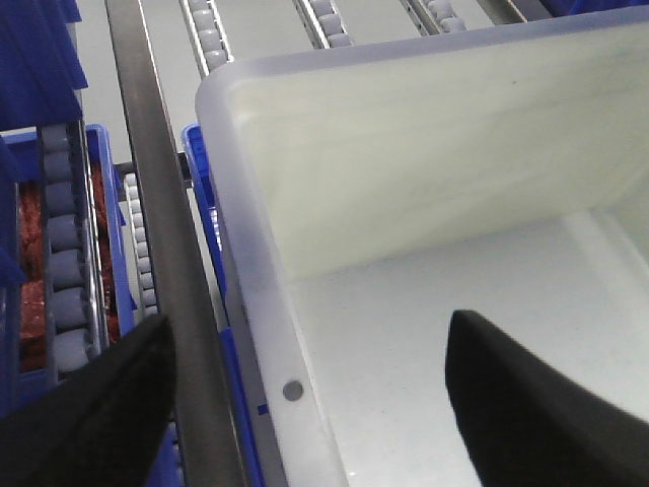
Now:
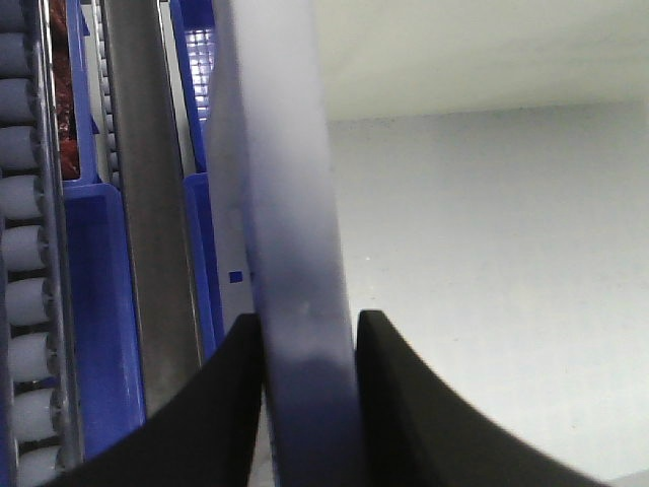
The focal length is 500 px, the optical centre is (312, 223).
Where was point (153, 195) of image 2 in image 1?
[187, 327]
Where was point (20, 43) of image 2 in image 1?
[72, 223]
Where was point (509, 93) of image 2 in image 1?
[479, 191]
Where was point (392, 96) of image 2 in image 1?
[378, 207]
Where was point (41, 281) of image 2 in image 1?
hidden
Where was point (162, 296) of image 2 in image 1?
[202, 420]
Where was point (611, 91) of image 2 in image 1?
[571, 177]
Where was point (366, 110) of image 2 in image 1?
[360, 222]
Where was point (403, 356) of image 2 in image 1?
on the gripper
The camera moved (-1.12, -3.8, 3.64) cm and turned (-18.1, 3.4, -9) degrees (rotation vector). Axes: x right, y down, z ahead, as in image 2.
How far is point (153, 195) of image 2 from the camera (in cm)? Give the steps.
In image 1: (187, 327)
Lens distortion: small
Without the rotation = (187, 327) rotated by (18.1, -3.4, 9) degrees = (154, 145)
Shift in y = 145 - 195 = -50 px
Pixels from centre = 145 - 223 = -78 px
Depth = (focal length · move down - pixels from centre · move ahead) / shift = (500 · (-3.8) - (-78) · 3.64) / (-50) = (-1900 - (-283.92)) / (-50) = -1616.08 / (-50) = 32.3 cm
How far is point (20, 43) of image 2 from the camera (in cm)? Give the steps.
In image 1: (72, 223)
Lens distortion: small
Without the rotation = (72, 223) rotated by (18.1, -3.4, 9) degrees = (33, 12)
Shift in y = 12 - 43 = -31 px
Pixels from centre = 12 - 223 = -211 px
Depth = (focal length · move down - pixels from centre · move ahead) / shift = (500 · (-3.8) - (-211) · 3.64) / (-31) = (-1900 - (-768.04)) / (-31) = -1131.96 / (-31) = 36.5 cm
